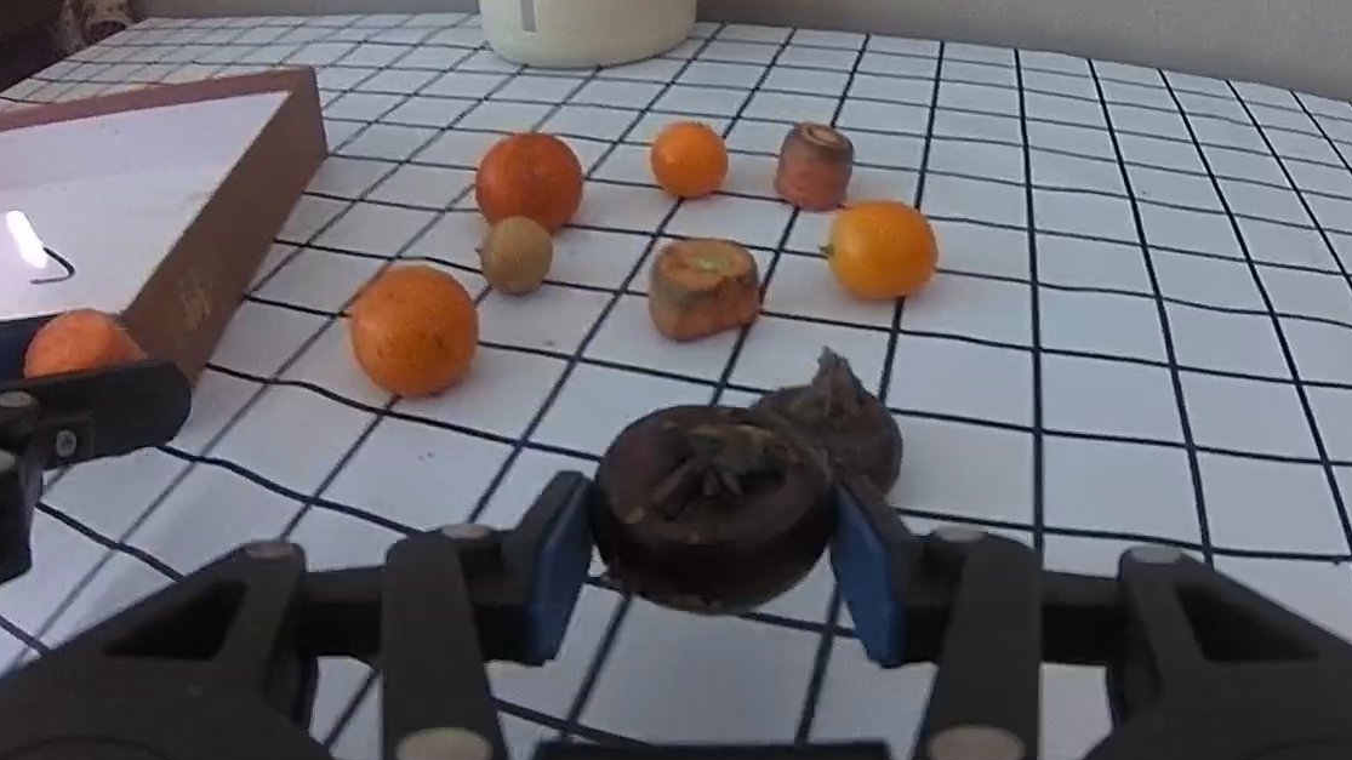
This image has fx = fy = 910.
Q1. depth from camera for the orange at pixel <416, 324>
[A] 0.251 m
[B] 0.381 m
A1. A

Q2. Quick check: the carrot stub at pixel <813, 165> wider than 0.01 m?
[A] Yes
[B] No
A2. A

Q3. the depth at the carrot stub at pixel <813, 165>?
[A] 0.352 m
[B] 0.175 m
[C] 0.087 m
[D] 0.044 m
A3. A

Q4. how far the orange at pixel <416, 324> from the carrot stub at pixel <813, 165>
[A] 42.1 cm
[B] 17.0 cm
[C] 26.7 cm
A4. B

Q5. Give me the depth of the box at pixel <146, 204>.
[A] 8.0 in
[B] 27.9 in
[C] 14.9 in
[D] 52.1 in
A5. C

